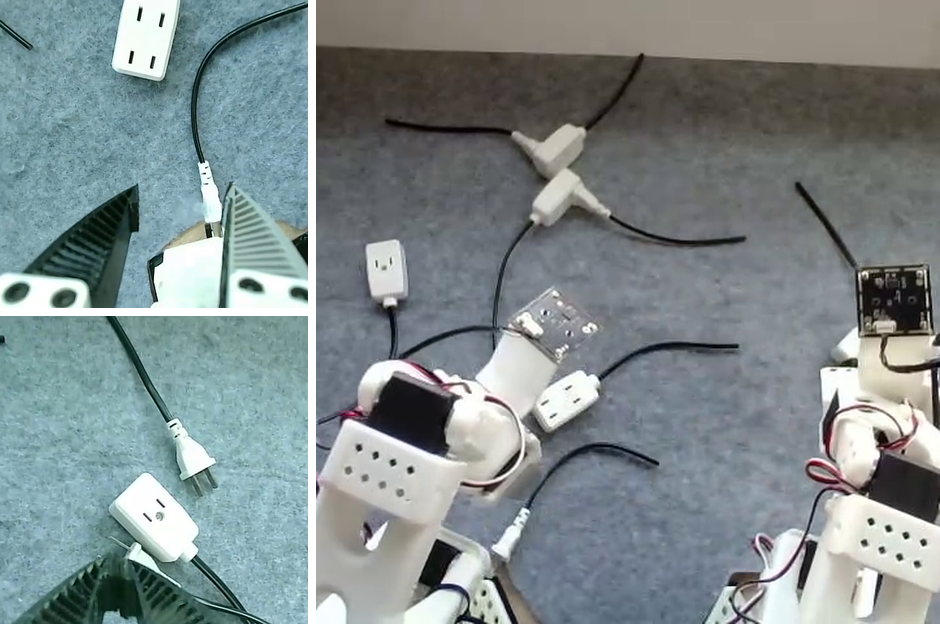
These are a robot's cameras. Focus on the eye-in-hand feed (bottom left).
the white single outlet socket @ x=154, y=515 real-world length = 6 cm
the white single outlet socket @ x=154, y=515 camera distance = 20 cm
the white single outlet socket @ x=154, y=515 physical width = 3 cm
